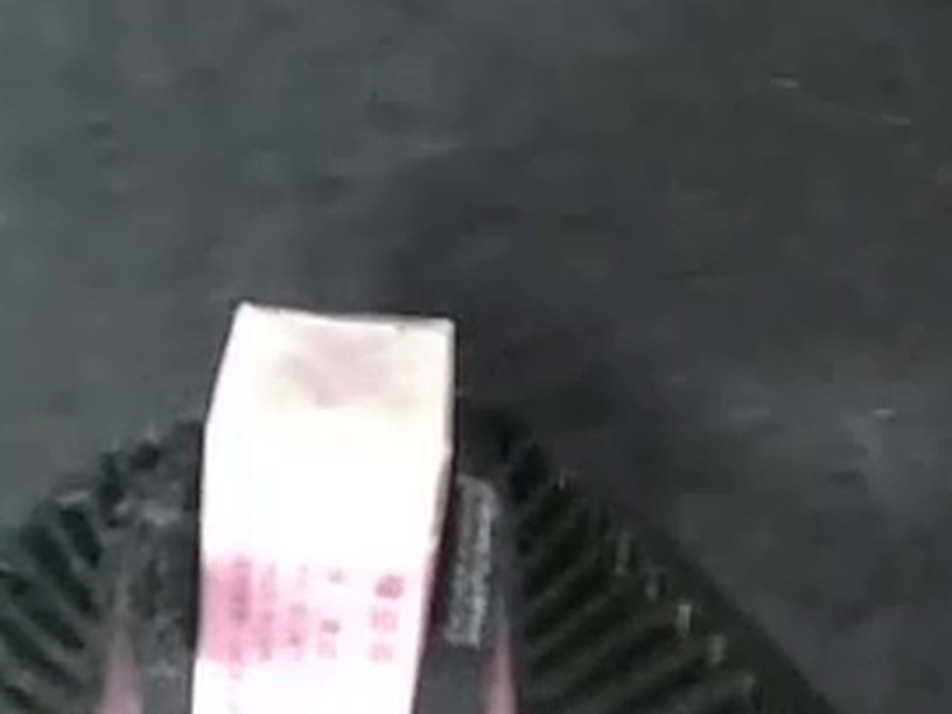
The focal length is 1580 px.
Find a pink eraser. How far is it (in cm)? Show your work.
Location: (330, 411)
Opposite edges: (202, 642), (417, 669)
Span in pixels = sqrt((417 - 202)^2 + (669 - 642)^2) = 217 px
Real span ≈ 1.7 cm
Depth = focal length * real span / span in pixels = 1580 * 1.7 / 217 = 12.4 cm
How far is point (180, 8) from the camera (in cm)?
12.4
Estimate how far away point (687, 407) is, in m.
0.137
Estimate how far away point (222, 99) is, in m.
0.128
